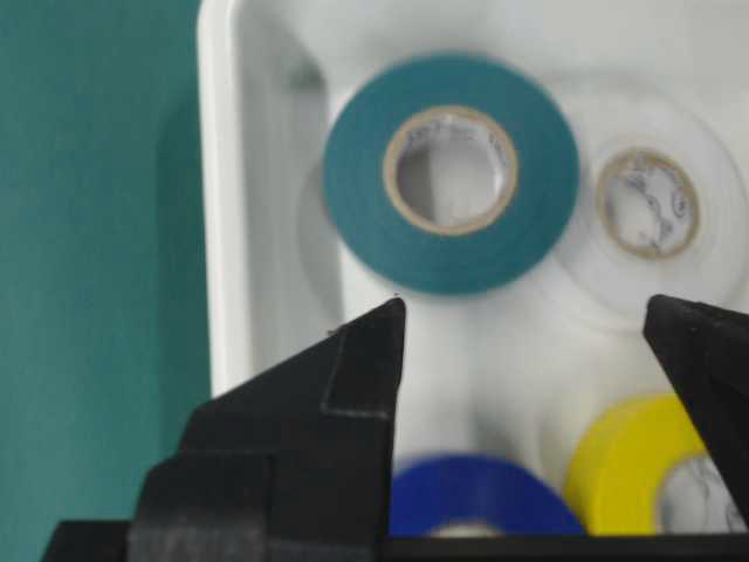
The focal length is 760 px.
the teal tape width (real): 76 mm
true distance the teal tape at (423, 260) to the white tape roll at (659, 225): 89 mm
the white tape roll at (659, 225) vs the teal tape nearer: the teal tape
